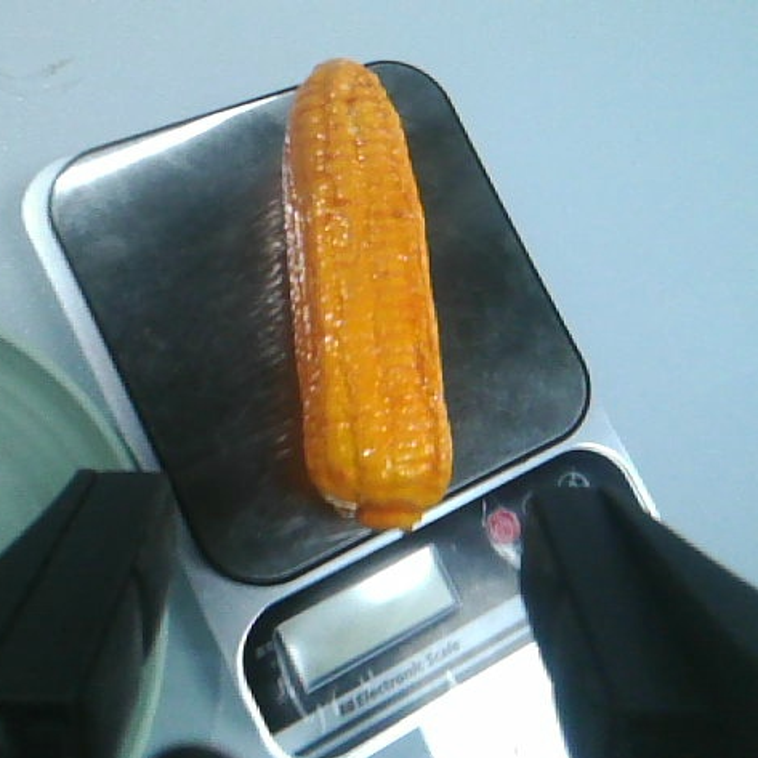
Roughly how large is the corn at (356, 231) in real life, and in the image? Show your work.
Actual size ≈ 13.1 cm
Edge pixels: (339, 59), (386, 528)
Size in pixels = √((386 - 339)² + (528 - 59)²) = 471 px
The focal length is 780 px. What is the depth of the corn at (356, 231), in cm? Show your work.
Depth = focal length · actual size / size in pixels = 780 · 13.1 / 471 = 21.7 cm
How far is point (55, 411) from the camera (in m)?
0.231
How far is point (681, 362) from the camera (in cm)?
31.1
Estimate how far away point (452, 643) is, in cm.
24.0
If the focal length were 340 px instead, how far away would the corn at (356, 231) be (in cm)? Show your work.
Depth = focal length · actual size / size in pixels = 340 · 13.1 / 471 = 9.5 cm
